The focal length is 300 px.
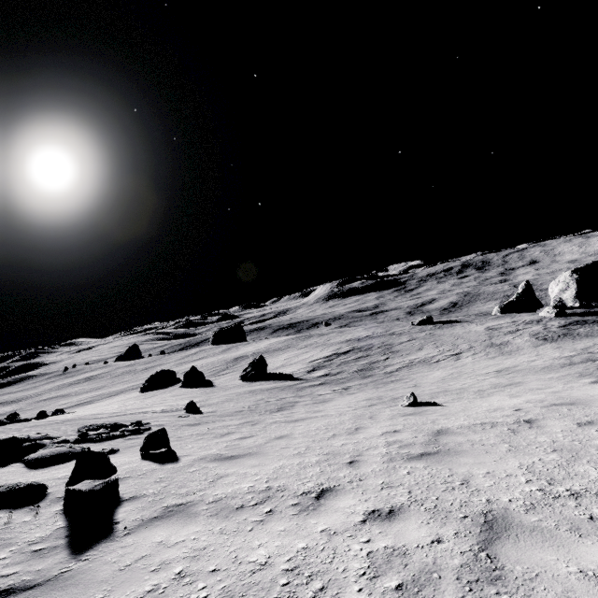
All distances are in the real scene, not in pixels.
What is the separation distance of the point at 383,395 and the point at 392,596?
1247 cm

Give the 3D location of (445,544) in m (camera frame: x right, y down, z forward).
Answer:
(1.44, 2.42, 2.95)

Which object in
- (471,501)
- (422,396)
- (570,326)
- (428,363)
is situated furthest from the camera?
(570,326)

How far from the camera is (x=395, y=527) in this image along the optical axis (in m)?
3.33

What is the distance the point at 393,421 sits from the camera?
28.8 ft

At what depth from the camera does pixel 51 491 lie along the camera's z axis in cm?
526

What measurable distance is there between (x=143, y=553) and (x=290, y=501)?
187 centimetres

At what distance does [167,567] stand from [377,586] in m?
2.07

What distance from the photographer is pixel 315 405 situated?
1416cm

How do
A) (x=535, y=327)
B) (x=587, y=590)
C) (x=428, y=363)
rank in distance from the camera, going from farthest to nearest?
(x=535, y=327)
(x=428, y=363)
(x=587, y=590)

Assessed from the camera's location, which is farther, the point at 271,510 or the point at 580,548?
the point at 271,510

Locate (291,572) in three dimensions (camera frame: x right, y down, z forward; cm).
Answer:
(-7, 252, 276)

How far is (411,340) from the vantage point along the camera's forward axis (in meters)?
32.9

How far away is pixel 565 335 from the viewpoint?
21.8 m

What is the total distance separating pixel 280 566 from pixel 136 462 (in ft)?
17.9

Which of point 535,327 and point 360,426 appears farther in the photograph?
point 535,327

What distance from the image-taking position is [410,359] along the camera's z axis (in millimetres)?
24281

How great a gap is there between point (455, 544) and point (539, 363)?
16936 millimetres

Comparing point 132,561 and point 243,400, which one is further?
point 243,400

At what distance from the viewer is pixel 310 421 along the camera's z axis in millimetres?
10180

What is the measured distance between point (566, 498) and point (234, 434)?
7.90 metres

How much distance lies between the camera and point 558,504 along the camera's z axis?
3.48 metres

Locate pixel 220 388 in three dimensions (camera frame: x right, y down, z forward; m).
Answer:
(-6.84, 7.82, 26.20)
